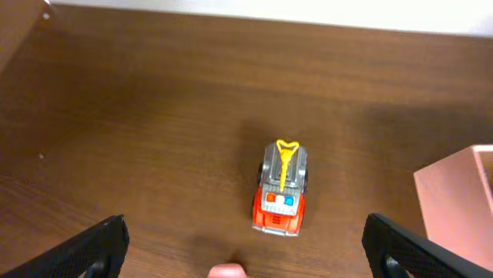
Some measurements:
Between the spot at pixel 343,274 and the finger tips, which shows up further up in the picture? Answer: the finger tips
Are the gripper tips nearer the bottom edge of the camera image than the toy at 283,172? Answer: yes
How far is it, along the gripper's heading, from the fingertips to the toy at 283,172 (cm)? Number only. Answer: 15.6
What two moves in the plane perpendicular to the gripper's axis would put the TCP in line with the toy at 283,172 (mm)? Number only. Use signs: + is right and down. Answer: (39, 78)
